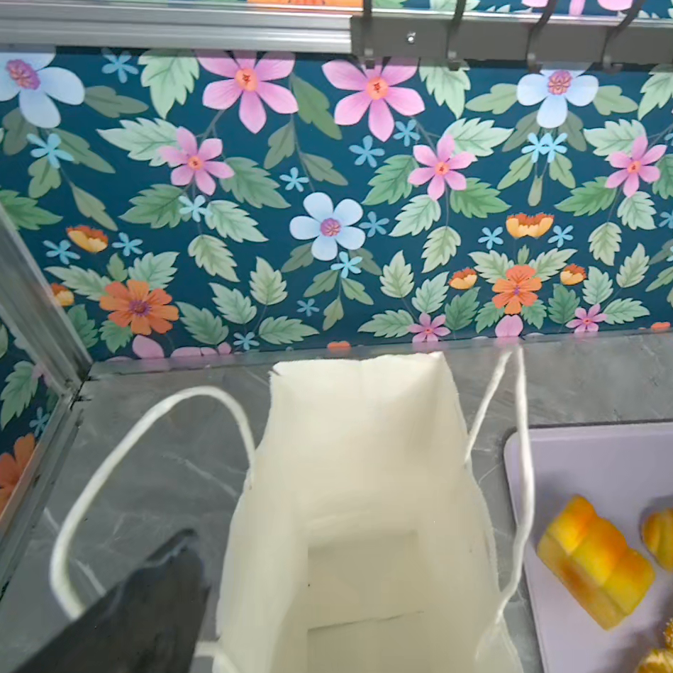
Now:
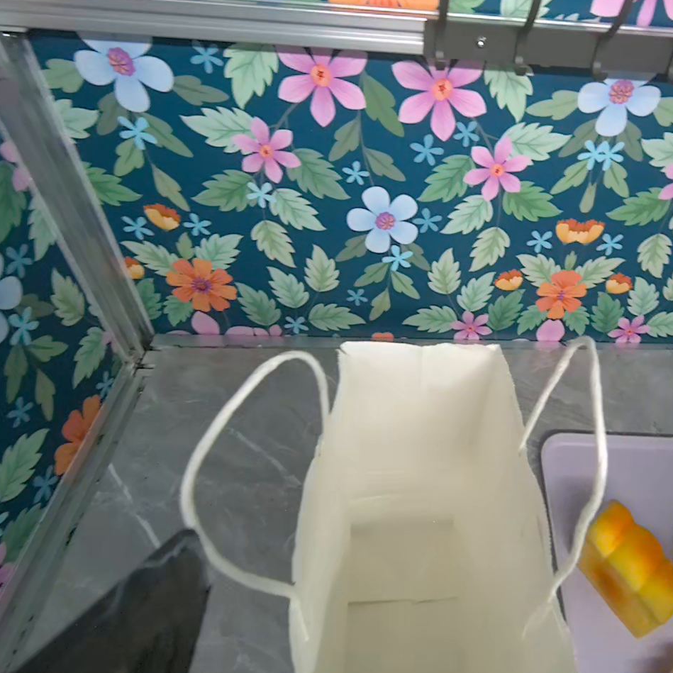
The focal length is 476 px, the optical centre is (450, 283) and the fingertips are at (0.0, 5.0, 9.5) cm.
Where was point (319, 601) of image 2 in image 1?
[261, 641]
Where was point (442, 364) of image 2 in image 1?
[384, 376]
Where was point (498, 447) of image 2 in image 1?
[447, 457]
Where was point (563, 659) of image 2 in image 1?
out of view
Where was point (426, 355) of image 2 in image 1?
[366, 369]
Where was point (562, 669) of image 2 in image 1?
out of view
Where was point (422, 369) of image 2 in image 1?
[363, 383]
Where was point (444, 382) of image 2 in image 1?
[388, 395]
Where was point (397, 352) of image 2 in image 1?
[334, 369]
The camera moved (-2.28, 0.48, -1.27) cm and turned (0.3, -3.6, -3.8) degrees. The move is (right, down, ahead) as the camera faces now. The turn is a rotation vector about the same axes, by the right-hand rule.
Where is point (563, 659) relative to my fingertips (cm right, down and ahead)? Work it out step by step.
Same point in image 1: out of view, so can't triangulate
Depth ≈ 20.5 cm
Right of the camera ≈ 4.9 cm
Down from the camera ≈ 15.2 cm
From the fingertips = (right, down, depth) - fingertips = (4.9, 15.2, 20.5) - (0.0, 5.0, 9.5) = (4.9, 10.2, 11.0) cm
If I closed now, would that point be between the fingertips? no
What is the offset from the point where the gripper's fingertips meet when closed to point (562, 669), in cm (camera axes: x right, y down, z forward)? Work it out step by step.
Same point in image 1: out of view, so can't triangulate
Depth ≈ 20.4 cm
Right of the camera ≈ 4.9 cm
Down from the camera ≈ 15.6 cm
From the fingertips = (right, down, depth) - fingertips = (4.9, 15.6, 20.4) - (0.0, 5.0, 9.5) = (4.9, 10.6, 10.9) cm
If I closed now, would that point be between the fingertips? no
